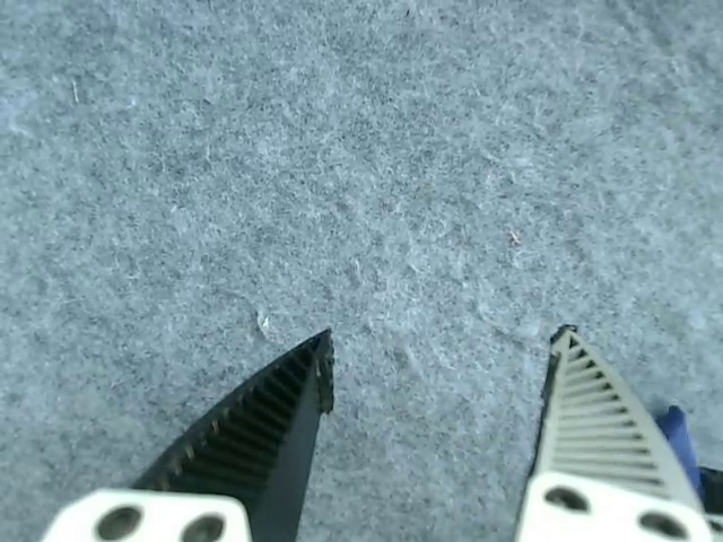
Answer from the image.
> At what distance from the camera does the surface at x=618, y=232 appear?
[1] 31.9 cm
[2] 8.2 cm
[3] 16.2 cm
[4] 62.8 cm
3
> Estimate depth: the surface at x=373, y=306.
[1] 9.0 cm
[2] 16.2 cm
2
> Which sits in front relative to the camera, the surface at x=328, y=294 or the surface at x=185, y=504?
[1] the surface at x=328, y=294
[2] the surface at x=185, y=504
2
> How far off is the surface at x=328, y=294 from the surface at x=618, y=232?
[1] 4.3 cm
[2] 9.4 cm
2
> Estimate the distance between the camera and the surface at x=93, y=52.
[1] 15.6 cm
[2] 33.6 cm
1
> Find the distance between the surface at x=93, y=52 and the surface at x=635, y=146.
[1] 17.0 cm
[2] 34.3 cm
[3] 8.5 cm
1
> Can you tell how far the surface at x=635, y=146 is from the camera?
[1] 9.9 cm
[2] 16.1 cm
2
